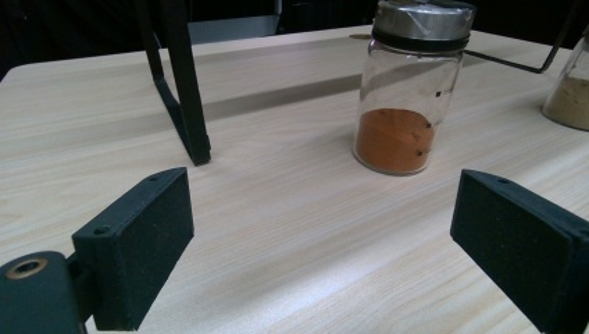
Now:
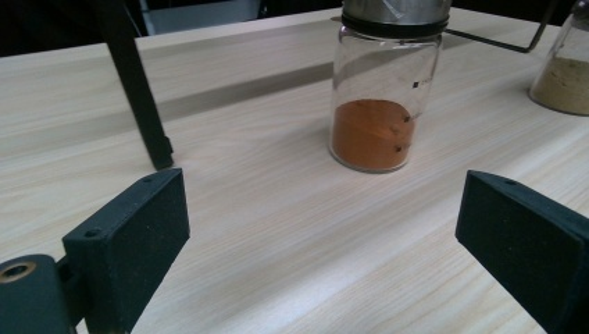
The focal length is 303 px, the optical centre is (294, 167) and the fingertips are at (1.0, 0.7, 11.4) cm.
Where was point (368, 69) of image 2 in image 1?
[393, 81]
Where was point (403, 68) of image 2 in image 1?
[425, 82]
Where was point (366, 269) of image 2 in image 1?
[387, 258]
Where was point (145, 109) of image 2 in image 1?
[190, 105]
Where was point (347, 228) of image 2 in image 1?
[371, 222]
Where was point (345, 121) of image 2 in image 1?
[369, 127]
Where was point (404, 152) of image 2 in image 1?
[425, 157]
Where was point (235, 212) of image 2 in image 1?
[267, 203]
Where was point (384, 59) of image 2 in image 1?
[409, 71]
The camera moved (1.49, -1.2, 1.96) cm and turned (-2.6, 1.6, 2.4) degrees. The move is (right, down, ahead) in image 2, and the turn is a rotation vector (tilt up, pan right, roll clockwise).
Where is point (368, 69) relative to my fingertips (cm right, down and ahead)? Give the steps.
Match in image 1: (393, 81)
Lens distortion: small, but the shift is too small to rely on once the turn is undone
Depth by eye ≈ 18.1 cm
Right of the camera = (x - centre x) × depth / focal length = (368 - 294) × 18.1 / 303 = 4.4 cm
Down from the camera = (y - centre y) × depth / focal length = (69 - 167) × 18.1 / 303 = -5.9 cm
Offset = (right, down, depth) - fingertips = (4.4, -5.9, 18.1) - (1.0, 0.7, 11.4) = (3.4, -6.6, 6.7) cm
Between the fingers? no
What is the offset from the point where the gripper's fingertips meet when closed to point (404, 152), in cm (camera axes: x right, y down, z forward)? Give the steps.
Match in image 1: (425, 157)
Lens distortion: small
With the camera's turn undone = (425, 157) rotated by (2.6, -1.6, -2.4) degrees = (415, 138)
Parallax in y = 138 - 152 = -14 px
Pixels from centre = 138 - 167 = -29 px
Depth = (focal length × move down - pixels from centre × move ahead) / parallax = (303 × (-1.2) - (-29) × 1.96) / (-14) = (-363.6 - (-56.84)) / (-14) = -306.76 / (-14) = 21.9 cm
Right of the camera = (x - centre x) × depth / focal length = (404 - 294) × 21.9 / 303 = 8.0 cm
Down from the camera = (y - centre y) × depth / focal length = (152 - 167) × 21.9 / 303 = -1.1 cm
Offset = (right, down, depth) - fingertips = (8.0, -1.1, 21.9) - (1.0, 0.7, 11.4) = (7.0, -1.8, 10.5) cm
Between the fingers? no
